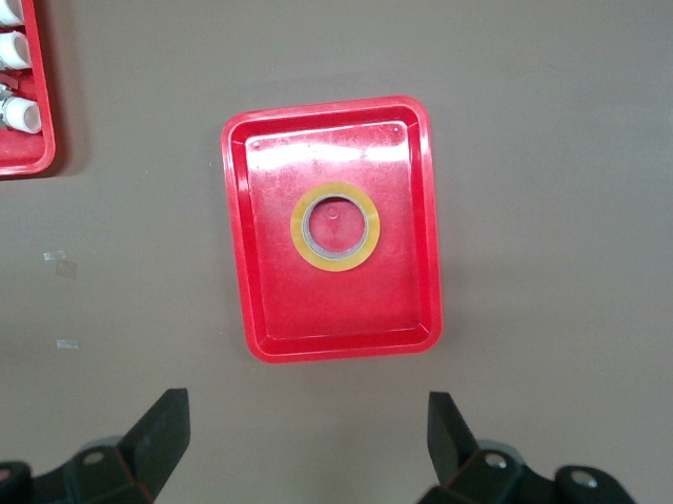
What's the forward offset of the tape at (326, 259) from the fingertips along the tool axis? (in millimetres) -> 354
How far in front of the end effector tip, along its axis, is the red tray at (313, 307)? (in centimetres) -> 40
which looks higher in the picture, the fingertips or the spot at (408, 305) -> The spot at (408, 305).
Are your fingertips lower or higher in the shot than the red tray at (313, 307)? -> Lower.
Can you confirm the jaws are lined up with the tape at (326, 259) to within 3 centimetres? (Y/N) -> Y.
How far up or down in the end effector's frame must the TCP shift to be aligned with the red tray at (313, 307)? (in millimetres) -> 62 down
